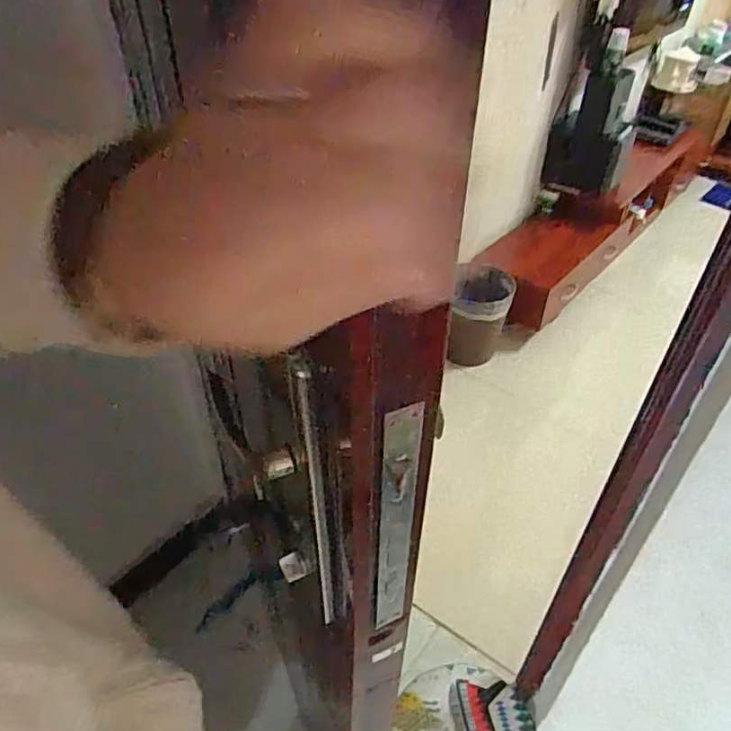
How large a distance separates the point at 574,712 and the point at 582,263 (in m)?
1.41

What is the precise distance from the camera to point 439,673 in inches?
41.44

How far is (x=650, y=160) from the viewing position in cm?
218.4

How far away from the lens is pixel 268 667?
1.22m

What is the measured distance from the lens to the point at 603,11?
1.68 m

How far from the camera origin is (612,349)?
7.115 feet

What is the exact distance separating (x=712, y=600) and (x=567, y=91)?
1.71m

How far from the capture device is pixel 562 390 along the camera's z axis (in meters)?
2.06

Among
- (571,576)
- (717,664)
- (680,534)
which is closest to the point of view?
(680,534)

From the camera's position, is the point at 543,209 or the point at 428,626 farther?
the point at 543,209

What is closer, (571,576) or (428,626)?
(571,576)

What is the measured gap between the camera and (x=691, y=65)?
2.34 metres

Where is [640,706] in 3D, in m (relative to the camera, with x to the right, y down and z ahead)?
(0.393, 0.486, 0.798)

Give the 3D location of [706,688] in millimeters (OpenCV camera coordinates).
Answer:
(436, 412, 711)

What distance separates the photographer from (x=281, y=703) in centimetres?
118.3

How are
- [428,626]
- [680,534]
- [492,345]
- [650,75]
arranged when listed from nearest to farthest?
[680,534], [428,626], [492,345], [650,75]

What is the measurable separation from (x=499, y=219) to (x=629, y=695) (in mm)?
1620

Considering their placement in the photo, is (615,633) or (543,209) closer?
(615,633)

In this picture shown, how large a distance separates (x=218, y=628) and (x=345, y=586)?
0.95 metres

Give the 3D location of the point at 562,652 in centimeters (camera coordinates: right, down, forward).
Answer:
(31.5, 45.8, 90.6)

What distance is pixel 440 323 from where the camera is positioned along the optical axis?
330 mm

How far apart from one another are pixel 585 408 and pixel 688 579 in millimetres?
1394

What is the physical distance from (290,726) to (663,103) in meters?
2.38
